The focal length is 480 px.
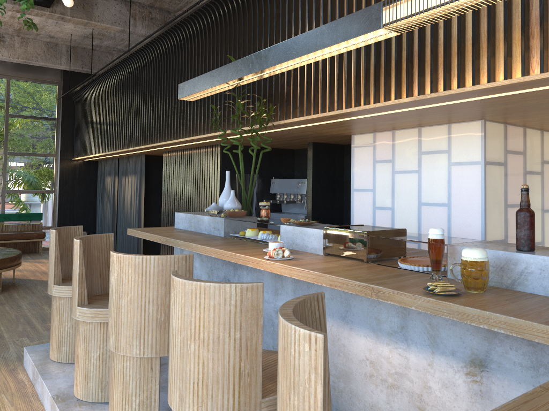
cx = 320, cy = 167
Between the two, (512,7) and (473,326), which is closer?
(473,326)

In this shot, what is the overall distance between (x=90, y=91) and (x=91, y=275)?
7603 millimetres

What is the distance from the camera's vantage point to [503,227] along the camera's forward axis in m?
4.01

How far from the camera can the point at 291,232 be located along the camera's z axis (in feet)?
10.2

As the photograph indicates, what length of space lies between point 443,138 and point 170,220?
4947 millimetres

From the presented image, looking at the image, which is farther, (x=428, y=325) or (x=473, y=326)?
(x=428, y=325)

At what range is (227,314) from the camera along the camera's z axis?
1.64 meters

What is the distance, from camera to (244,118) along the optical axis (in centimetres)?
491

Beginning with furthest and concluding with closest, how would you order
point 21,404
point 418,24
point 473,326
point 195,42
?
point 195,42
point 21,404
point 418,24
point 473,326

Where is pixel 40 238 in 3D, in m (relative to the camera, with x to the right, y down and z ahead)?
(-5.84, 1.48, 9.94)

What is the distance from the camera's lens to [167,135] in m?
6.45

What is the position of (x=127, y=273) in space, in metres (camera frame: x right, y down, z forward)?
(-0.93, 0.51, 2.30)

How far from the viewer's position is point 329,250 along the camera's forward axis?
9.17 ft

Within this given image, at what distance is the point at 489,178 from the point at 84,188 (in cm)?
975

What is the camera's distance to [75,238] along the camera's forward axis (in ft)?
9.84

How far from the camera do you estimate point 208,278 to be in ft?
13.2

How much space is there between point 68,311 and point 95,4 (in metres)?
5.54

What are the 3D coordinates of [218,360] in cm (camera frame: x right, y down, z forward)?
(-35, 67, 163)

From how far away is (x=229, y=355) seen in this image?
1633 mm

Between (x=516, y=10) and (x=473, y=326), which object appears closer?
(x=473, y=326)

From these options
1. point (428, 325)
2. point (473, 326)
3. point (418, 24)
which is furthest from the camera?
point (418, 24)

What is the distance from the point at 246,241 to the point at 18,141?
9088 millimetres

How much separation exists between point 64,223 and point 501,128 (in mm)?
9911
